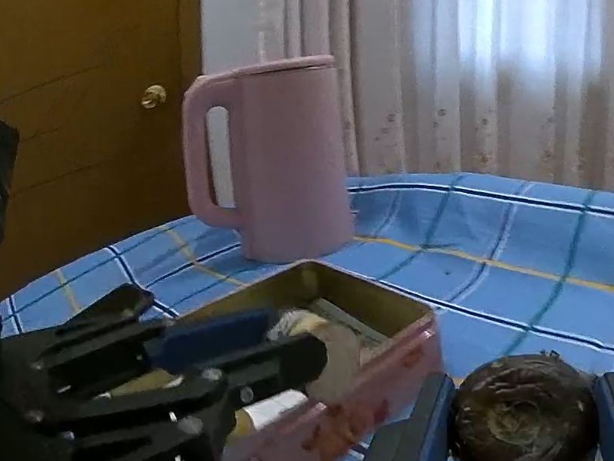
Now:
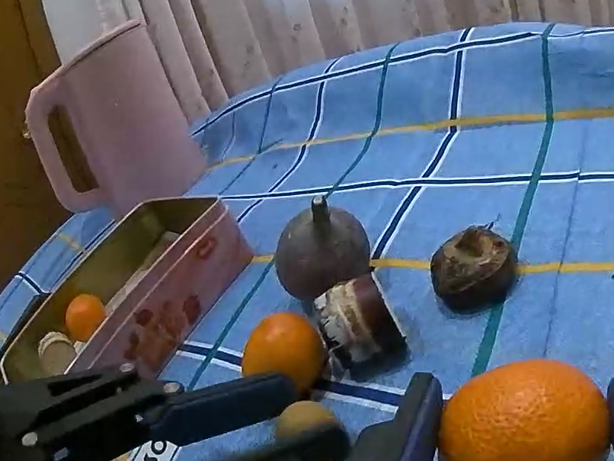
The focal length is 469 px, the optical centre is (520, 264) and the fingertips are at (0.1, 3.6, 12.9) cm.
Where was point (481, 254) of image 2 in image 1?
out of view
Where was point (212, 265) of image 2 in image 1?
[412, 375]
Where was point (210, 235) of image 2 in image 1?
[420, 346]
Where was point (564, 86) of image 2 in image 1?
out of view
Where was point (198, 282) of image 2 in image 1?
[394, 388]
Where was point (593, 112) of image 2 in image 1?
out of view
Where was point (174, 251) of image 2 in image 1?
[387, 353]
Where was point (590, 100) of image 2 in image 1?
out of view
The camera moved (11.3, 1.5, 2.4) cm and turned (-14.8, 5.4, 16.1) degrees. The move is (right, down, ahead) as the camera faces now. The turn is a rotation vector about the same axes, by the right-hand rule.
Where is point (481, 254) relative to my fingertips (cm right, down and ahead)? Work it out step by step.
Match in image 1: out of view, so can't triangulate
Depth by eye ≈ 20.3 cm
Right of the camera = (x − centre x) × depth ÷ focal length = (481 − 520) × 20.3 ÷ 469 = -1.7 cm
Down from the camera = (y − centre y) × depth ÷ focal length = (254 − 264) × 20.3 ÷ 469 = -0.4 cm
From the fingertips = (right, down, depth) − fingertips = (-1.7, -0.4, 20.3) − (0.1, 3.6, 12.9) = (-1.8, -4.0, 7.4) cm
Between the fingers? no
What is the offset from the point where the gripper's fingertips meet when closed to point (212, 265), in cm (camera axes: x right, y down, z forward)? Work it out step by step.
Match in image 1: (412, 375)
Lens distortion: too large to triangulate
Depth by eye ≈ 24.6 cm
Right of the camera ≈ -19.2 cm
Down from the camera ≈ 0.1 cm
From the fingertips = (right, down, depth) − fingertips = (-19.2, 0.1, 24.6) − (0.1, 3.6, 12.9) = (-19.3, -3.5, 11.7) cm
Between the fingers? no
